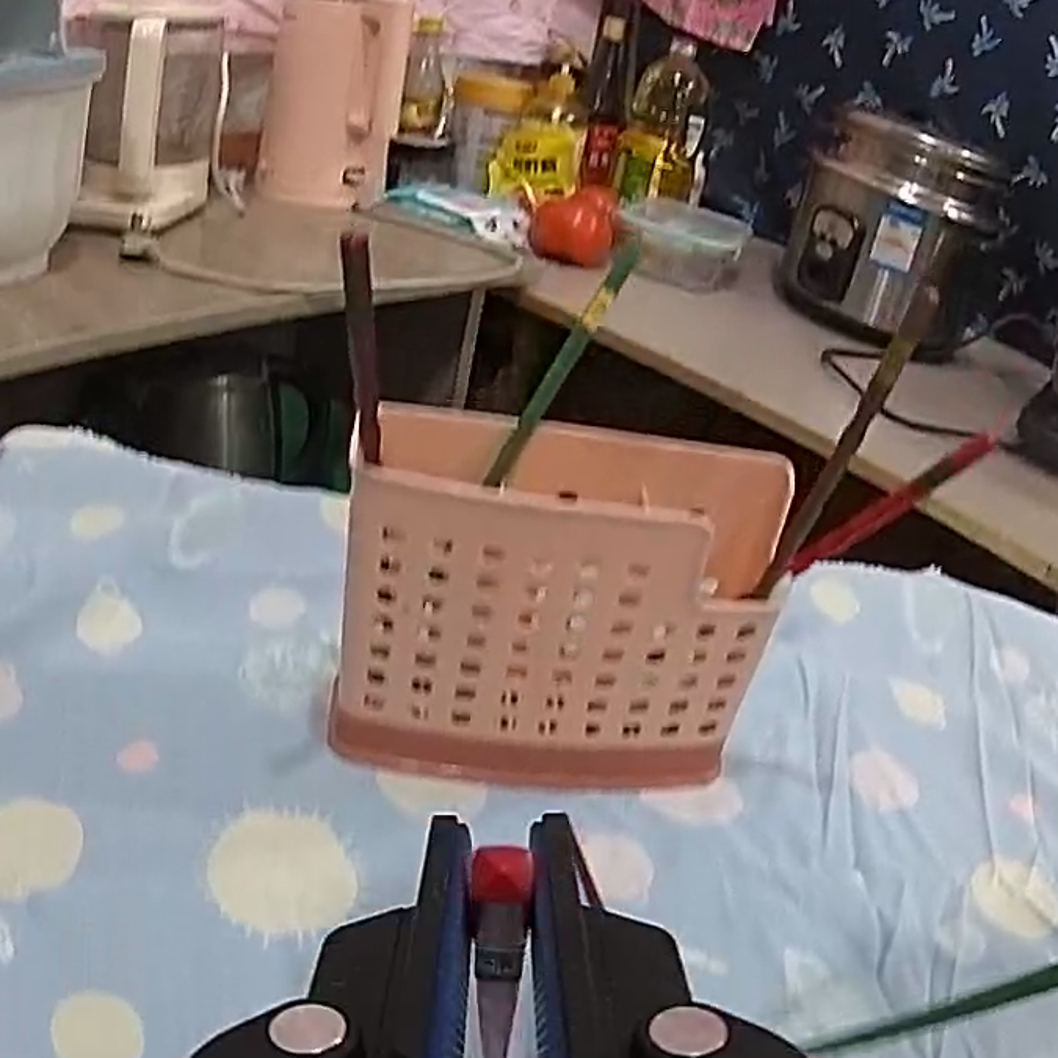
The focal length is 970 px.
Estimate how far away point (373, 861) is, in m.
0.382
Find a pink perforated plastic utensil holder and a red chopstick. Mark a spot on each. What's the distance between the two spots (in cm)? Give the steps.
Pink perforated plastic utensil holder: at (536, 630), depth ~ 38.9 cm
Red chopstick: at (909, 497), depth ~ 36.3 cm
Gap across the image ~ 15.9 cm
Depth gap = 38.9 - 36.3 = 2.6 cm
Distance = sqrt(gap across the image**2 + depth gap**2) = sqrt(15.9**2 + 2.6**2) = 16.1 cm
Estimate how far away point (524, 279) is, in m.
0.953
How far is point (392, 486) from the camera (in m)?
0.353
